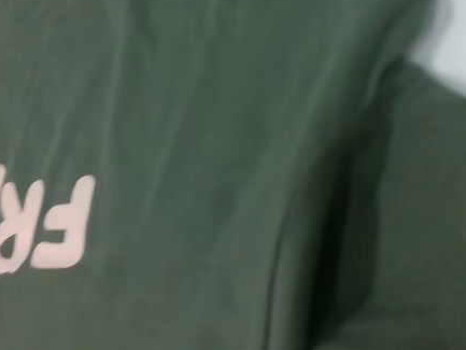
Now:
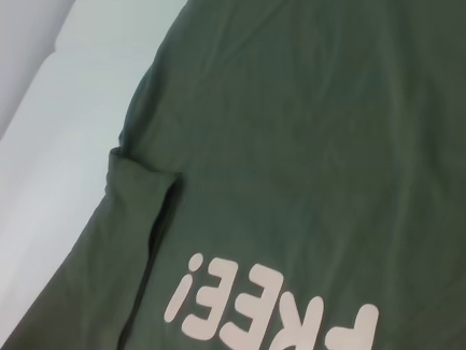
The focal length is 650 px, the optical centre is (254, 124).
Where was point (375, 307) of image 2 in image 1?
[91, 177]
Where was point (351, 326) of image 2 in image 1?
[68, 201]
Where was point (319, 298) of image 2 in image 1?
[39, 182]
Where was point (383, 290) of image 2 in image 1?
[98, 158]
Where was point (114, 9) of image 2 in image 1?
out of view
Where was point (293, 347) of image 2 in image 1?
[14, 236]
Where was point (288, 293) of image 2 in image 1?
[10, 184]
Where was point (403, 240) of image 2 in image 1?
[116, 106]
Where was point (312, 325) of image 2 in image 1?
[32, 210]
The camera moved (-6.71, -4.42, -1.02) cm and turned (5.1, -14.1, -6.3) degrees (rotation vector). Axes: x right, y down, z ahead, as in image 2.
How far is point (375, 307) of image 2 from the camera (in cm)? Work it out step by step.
Match in image 1: (91, 177)
Lens distortion: small
Without the rotation = (91, 177) rotated by (-5.1, 14.1, 6.3) degrees = (245, 224)
Disparity in x = 245 - 375 = -130 px
Pixels from centre = 245 - 254 = -9 px
Depth = (focal length × move right - pixels from centre × move ahead) / disparity = (650 × (-6.71) - (-9) × (-1.02)) / (-130) = (-4361.5 - 9.18) / (-130) = -4370.68 / (-130) = 33.6 cm
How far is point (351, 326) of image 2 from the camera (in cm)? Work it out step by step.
Match in image 1: (68, 201)
Lens distortion: small
Without the rotation = (68, 201) rotated by (-5.1, 14.1, 6.3) degrees = (221, 245)
Disparity in x = 221 - 351 = -130 px
Pixels from centre = 221 - 254 = -33 px
Depth = (focal length × move right - pixels from centre × move ahead) / disparity = (650 × (-6.71) - (-33) × (-1.02)) / (-130) = (-4361.5 - 33.66) / (-130) = -4395.16 / (-130) = 33.8 cm
